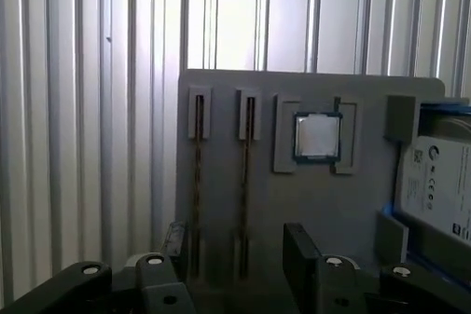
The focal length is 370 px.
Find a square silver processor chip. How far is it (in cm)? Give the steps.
Pixel: (317, 129)
Opposite edges: (317, 114), (317, 158)
Size in pixels = 158 − 114 = 44 px
Real size ≈ 3.3 cm
Distance from the camera = focal length × real size / size in pixels = 370 × 3.3 / 44 = 27.8 cm
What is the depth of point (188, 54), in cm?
28.0
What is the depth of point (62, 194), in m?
0.291
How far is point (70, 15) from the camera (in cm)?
27.5
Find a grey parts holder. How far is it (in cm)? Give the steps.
Pixel: (336, 198)
Opposite edges: (178, 190), (391, 198)
Size in pixels = √((391 − 178)² + (198 − 190)²) = 213 px
Real size ≈ 16.8 cm
Distance from the camera = focal length × real size / size in pixels = 370 × 16.8 / 213 = 29.2 cm
